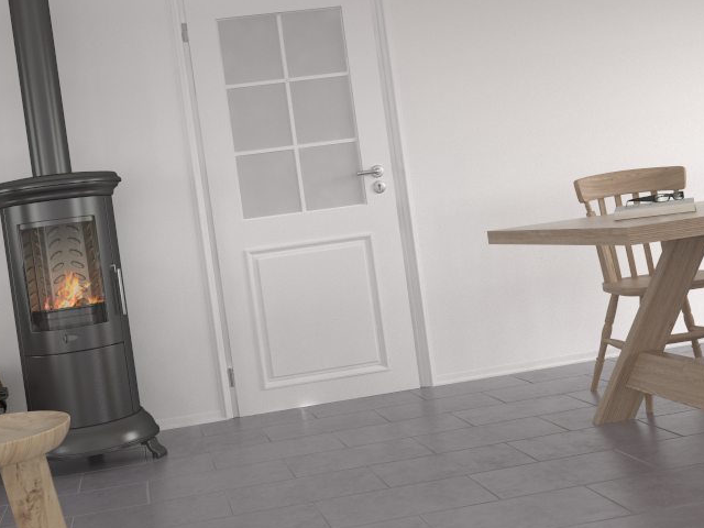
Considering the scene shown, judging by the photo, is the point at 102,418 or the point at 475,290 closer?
the point at 102,418

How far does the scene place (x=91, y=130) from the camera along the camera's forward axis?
171 inches

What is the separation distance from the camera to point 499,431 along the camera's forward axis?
3.69 m

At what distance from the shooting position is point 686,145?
5.01m

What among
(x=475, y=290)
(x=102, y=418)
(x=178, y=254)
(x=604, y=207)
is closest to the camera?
(x=102, y=418)

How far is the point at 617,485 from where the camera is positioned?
290 centimetres

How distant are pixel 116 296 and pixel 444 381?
169cm

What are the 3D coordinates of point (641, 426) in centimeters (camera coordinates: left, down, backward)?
(-101, 57, -354)

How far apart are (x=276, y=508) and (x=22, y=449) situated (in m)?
1.08

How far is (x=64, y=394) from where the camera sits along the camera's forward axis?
3780mm

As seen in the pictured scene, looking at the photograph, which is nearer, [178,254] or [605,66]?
[178,254]

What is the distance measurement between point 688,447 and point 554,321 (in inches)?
66.5

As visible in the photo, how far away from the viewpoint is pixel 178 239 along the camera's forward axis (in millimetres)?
4450

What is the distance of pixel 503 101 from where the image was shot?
479 centimetres

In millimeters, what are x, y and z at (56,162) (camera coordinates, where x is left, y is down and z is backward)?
(1205, -415, -3895)

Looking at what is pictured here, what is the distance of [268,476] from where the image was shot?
3422 mm

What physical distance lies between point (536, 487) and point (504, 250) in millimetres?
1996

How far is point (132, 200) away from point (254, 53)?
899mm

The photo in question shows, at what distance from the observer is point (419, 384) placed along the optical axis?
15.5 ft

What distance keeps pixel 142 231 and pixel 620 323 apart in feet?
7.83

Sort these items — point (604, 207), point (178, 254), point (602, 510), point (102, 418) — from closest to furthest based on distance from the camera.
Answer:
1. point (602, 510)
2. point (102, 418)
3. point (604, 207)
4. point (178, 254)

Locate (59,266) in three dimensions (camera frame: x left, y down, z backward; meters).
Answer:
(1.15, 0.01, -3.76)

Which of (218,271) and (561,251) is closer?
(218,271)
